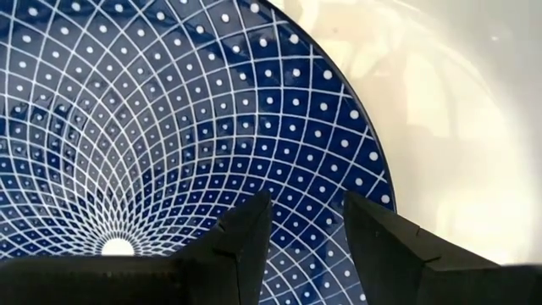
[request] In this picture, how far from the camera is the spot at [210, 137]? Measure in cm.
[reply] It's about 13.0 cm away.
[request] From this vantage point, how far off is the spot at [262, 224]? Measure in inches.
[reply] About 3.4 in from the camera.
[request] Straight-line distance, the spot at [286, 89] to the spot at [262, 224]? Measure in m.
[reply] Somewhere around 0.058 m.
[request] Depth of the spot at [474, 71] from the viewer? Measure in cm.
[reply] I'd estimate 10.6 cm.
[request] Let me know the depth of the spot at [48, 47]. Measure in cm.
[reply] 11.9 cm or so.
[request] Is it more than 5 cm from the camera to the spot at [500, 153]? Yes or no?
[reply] yes
